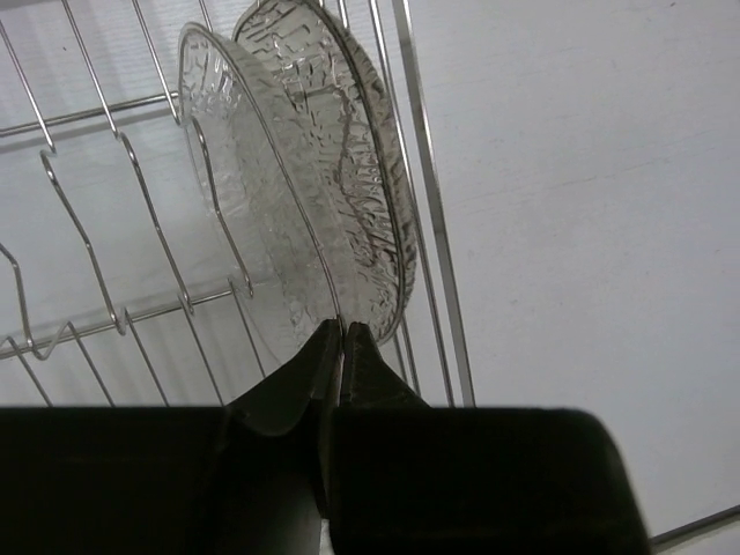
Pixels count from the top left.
(1) I'd like the distance from the camera to the point at [619, 309]. Round it. Say it as you would aloud.
Solution: Thirty-six centimetres.
(2) For the log: distance between the point at [641, 254] and the point at [619, 309]? Round it. Say it as you would aloud.
Solution: Five centimetres.
(3) Determine whether the point at [562, 328] is positioned farther from the camera than the point at [426, 230]. True or false?
Solution: True.
(4) Please tell me whether the point at [371, 195] or the point at [620, 404] is farther from the camera.
Solution: The point at [620, 404].
